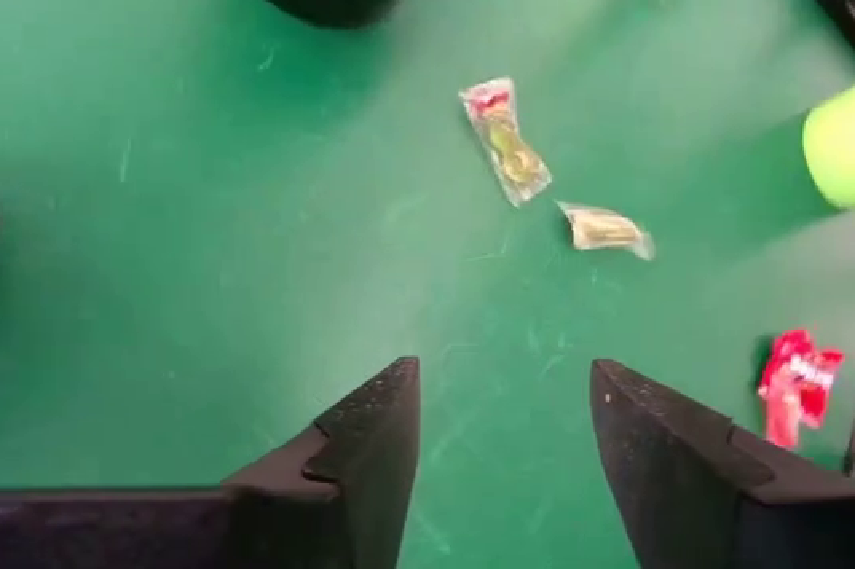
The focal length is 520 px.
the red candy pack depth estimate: 42.3 centimetres
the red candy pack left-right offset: 27.1 centimetres right
